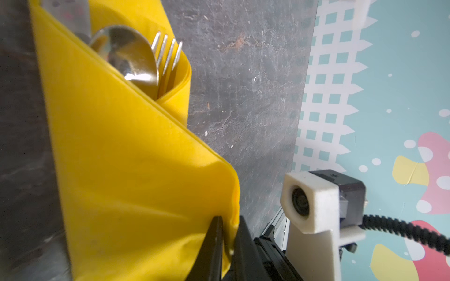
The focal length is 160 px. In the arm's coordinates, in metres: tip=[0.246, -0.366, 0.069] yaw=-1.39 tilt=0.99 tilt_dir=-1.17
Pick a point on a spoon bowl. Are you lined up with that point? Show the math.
Spoon bowl: pixel (126, 55)
Going straight down, the gripper lands at: (166, 192)
Offset right in the picture ≈ -0.021 m
Offset up in the picture ≈ 0.088 m
Picture right, in the arm's axes = (cos(yaw), sin(yaw)) = (cos(-1.39), sin(-1.39)) = (0.180, -0.984)
Picture up, in the arm's axes = (-sin(yaw), cos(yaw)) = (0.984, 0.180)
Move = offset right × picture right + offset up × picture up = -0.021 × (0.180, -0.984) + 0.088 × (0.984, 0.180) = (0.083, 0.037) m
New position = tip + move = (0.246, -0.366) + (0.083, 0.037) = (0.329, -0.329) m
Distance to move = √(0.083² + 0.037²) = 0.091 m
Lined up (within 0.02 m)? 0.091 ≥ 0.02, so no
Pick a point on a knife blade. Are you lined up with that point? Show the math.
Knife blade: pixel (70, 17)
Going straight down, the gripper lands at: (166, 192)
Offset right in the picture ≈ -0.035 m
Offset up in the picture ≈ 0.102 m
Picture right, in the arm's axes = (cos(yaw), sin(yaw)) = (cos(-1.39), sin(-1.39)) = (0.180, -0.984)
Picture up, in the arm's axes = (-sin(yaw), cos(yaw)) = (0.984, 0.180)
Move = offset right × picture right + offset up × picture up = -0.035 × (0.180, -0.984) + 0.102 × (0.984, 0.180) = (0.094, 0.053) m
New position = tip + move = (0.246, -0.366) + (0.094, 0.053) = (0.340, -0.313) m
Distance to move = √(0.094² + 0.053²) = 0.108 m
Lined up (within 0.02 m)? 0.108 ≥ 0.02, so no
